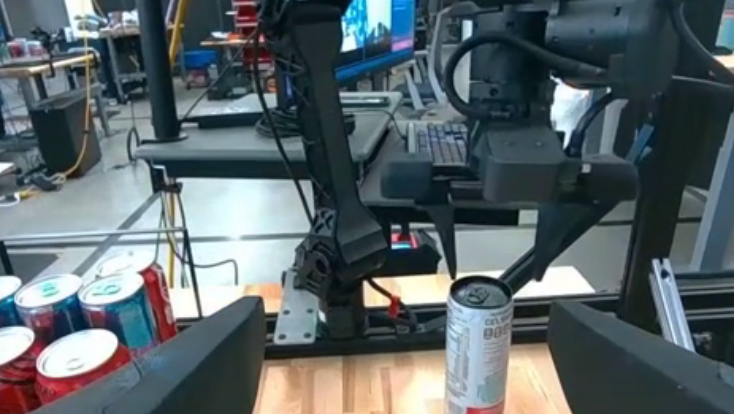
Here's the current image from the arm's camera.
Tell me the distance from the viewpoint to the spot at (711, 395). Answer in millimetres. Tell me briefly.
Maybe 64 mm.
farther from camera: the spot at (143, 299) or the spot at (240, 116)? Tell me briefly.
The spot at (240, 116) lies farther out.
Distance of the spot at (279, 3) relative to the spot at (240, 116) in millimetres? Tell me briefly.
Close to 655 mm.
